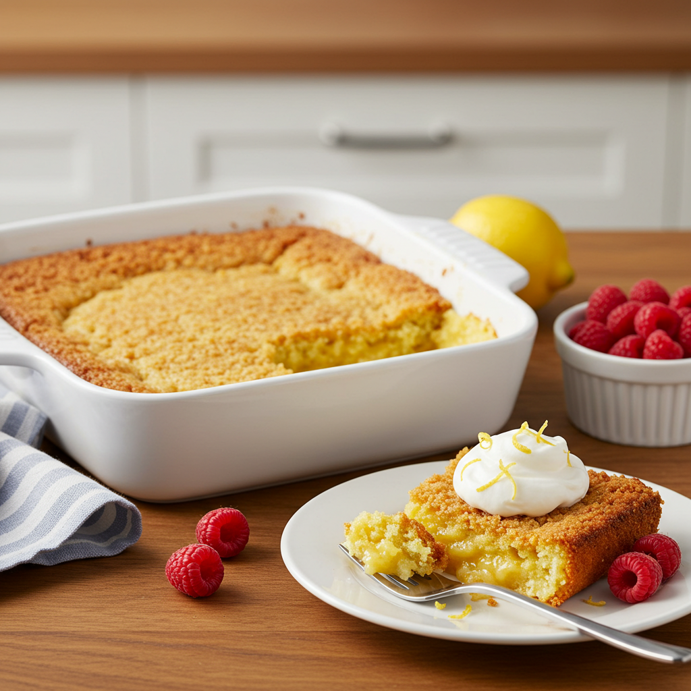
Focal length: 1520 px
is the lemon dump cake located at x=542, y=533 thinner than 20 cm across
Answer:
yes
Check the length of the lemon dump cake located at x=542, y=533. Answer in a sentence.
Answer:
The estimate for the length of the lemon dump cake located at x=542, y=533 is 9.9 cm.
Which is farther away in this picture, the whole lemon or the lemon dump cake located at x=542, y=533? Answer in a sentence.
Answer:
In this photo, of the whole lemon and the lemon dump cake located at x=542, y=533, the more distant one is the whole lemon.
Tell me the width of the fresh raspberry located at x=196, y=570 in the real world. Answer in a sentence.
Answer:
To grasp the fresh raspberry located at x=196, y=570, the gripper must open about 2.1 cm.
